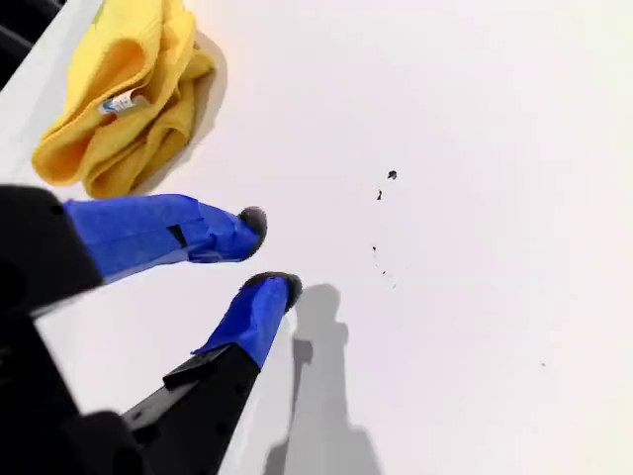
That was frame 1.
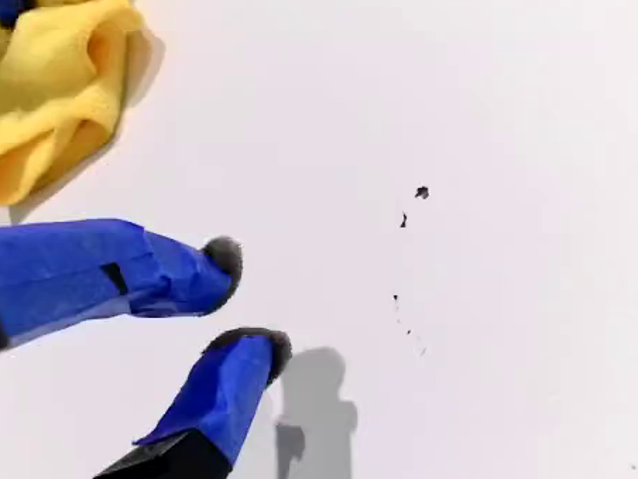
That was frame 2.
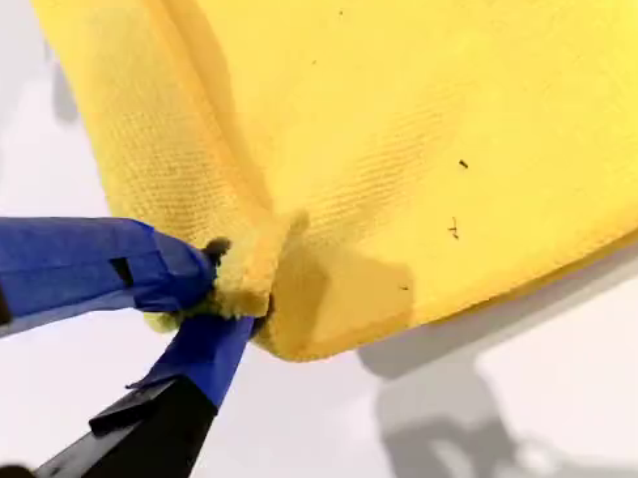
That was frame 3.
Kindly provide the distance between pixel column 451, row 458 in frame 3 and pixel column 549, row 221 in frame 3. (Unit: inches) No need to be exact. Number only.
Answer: 3
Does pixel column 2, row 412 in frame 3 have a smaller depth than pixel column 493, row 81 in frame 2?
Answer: No.
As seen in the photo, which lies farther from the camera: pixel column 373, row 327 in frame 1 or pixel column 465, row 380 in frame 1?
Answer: pixel column 373, row 327 in frame 1
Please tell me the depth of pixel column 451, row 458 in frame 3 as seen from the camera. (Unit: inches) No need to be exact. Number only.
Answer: 7
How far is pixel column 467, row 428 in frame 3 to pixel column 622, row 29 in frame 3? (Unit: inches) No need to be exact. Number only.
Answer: 5
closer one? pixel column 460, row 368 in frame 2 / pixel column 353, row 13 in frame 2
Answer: pixel column 460, row 368 in frame 2
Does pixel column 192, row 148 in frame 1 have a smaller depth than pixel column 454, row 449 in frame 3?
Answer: No.
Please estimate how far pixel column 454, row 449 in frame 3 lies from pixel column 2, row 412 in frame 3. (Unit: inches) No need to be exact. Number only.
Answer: 9
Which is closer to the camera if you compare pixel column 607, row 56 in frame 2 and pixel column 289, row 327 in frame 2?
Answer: pixel column 607, row 56 in frame 2
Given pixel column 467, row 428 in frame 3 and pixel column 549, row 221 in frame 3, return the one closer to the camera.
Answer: pixel column 549, row 221 in frame 3
